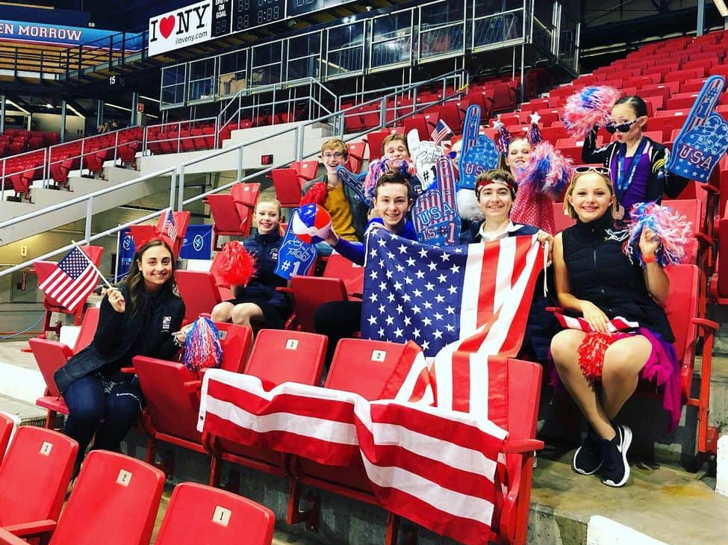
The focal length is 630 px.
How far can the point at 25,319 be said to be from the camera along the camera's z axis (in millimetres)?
10896

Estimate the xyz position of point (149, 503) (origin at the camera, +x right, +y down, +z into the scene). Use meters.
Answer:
(-0.53, 0.57, 1.58)

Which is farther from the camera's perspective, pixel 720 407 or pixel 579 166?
pixel 579 166

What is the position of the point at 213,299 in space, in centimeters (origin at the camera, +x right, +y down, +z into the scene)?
(-88, 16, 369)

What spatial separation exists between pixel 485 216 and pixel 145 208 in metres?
12.3

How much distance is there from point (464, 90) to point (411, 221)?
6.84 meters

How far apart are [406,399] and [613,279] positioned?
86 cm

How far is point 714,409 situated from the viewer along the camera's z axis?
7.42ft

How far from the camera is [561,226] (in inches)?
134

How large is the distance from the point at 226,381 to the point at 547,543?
4.12 feet

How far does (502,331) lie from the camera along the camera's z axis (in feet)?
7.51

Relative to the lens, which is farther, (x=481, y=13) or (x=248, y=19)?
(x=248, y=19)

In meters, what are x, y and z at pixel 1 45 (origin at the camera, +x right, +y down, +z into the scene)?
(-11.29, -7.08, 19.77)

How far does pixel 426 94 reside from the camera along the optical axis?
412 inches

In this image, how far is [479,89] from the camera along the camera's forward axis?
921 cm

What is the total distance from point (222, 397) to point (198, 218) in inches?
386

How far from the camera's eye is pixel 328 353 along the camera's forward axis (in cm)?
304

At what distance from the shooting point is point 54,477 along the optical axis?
1928 millimetres

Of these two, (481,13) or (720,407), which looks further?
(481,13)

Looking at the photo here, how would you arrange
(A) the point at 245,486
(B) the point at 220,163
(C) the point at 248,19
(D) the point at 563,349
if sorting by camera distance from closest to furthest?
(D) the point at 563,349 < (A) the point at 245,486 < (B) the point at 220,163 < (C) the point at 248,19

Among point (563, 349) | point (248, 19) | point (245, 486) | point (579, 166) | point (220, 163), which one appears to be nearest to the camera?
point (563, 349)

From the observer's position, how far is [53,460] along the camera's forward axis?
1.97 metres

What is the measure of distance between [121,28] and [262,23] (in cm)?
1010
